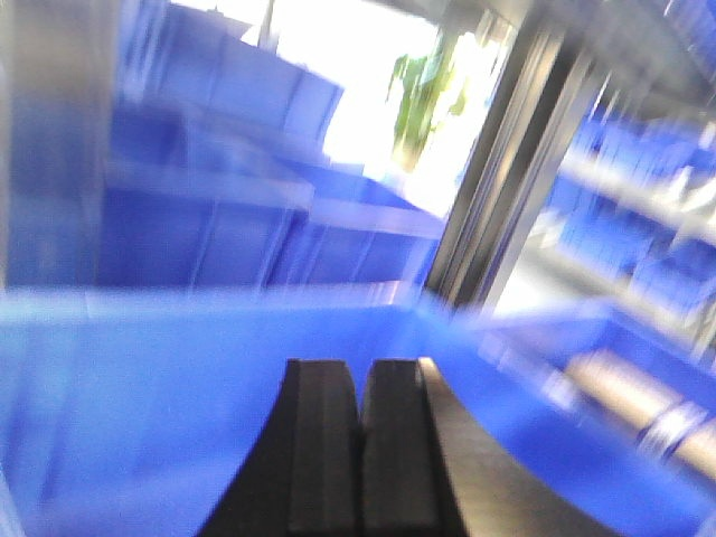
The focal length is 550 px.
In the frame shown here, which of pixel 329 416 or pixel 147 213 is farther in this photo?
pixel 147 213

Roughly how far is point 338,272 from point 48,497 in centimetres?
47.7

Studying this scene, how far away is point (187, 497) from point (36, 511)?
106 millimetres

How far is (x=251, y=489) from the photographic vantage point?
0.248 feet

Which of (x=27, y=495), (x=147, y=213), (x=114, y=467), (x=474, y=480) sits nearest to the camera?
(x=474, y=480)

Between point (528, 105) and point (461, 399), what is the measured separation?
49.1 centimetres

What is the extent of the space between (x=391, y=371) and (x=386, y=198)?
92.3 centimetres

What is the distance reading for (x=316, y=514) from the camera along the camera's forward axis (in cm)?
7.2

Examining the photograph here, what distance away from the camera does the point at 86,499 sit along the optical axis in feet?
1.289

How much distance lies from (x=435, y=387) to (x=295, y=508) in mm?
35

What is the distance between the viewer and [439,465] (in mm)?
82

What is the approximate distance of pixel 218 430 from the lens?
45.1cm

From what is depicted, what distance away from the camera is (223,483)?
0.467 m

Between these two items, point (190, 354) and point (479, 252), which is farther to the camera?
point (479, 252)

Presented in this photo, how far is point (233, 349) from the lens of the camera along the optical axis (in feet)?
1.391

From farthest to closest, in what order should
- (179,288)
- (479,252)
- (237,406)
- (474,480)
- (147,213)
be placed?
(479,252) → (179,288) → (147,213) → (237,406) → (474,480)

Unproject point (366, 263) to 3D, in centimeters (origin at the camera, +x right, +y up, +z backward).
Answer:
(1.3, -1.9, -82.8)

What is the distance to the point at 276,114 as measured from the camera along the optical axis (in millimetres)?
1172

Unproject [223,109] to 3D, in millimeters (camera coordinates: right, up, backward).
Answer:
(-263, 278, -1093)

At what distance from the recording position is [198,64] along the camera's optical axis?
104.1 cm

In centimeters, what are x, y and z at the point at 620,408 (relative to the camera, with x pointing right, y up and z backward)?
(36.0, -21.7, -77.1)

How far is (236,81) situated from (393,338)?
734 millimetres
